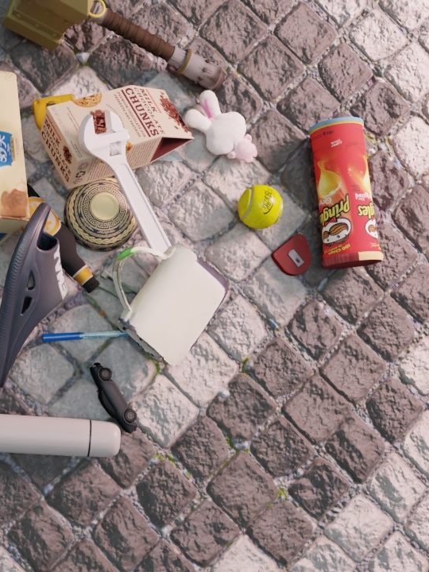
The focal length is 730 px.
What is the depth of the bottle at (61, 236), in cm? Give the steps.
Opposite edges: (27, 183), (92, 290)
Physical span parallel to the image plane ≈ 18.0 cm
Apparent span = √((92 − 27)² + (290 − 183)²) = 125 px
Depth = focal length × physical span ÷ apparent span = 730 × 18.0 ÷ 125 = 105.1 cm
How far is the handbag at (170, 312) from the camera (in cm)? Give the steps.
Opposite edges: (114, 259), (207, 326)
Physical span parallel to the image plane ≈ 16.1 cm
Apparent span = √((207 − 114)² + (326 − 259)²) = 115 px
Depth = focal length × physical span ÷ apparent span = 730 × 16.1 ÷ 115 = 102.2 cm
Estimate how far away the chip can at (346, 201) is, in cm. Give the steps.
Opposite edges: (334, 118), (354, 266)
Physical span parallel to the image plane ≈ 22.4 cm
Apparent span = √((354 − 334)² + (266 − 118)²) = 149 px
Depth = focal length × physical span ÷ apparent span = 730 × 22.4 ÷ 149 = 109.7 cm
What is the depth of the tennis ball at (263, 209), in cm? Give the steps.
Opposite edges: (237, 206), (283, 206)
Physical span parallel to the image plane ≈ 6.8 cm
Apparent span = 283 − 237 = 46 px
Depth = focal length × physical span ÷ apparent span = 730 × 6.8 ÷ 46 = 107.9 cm
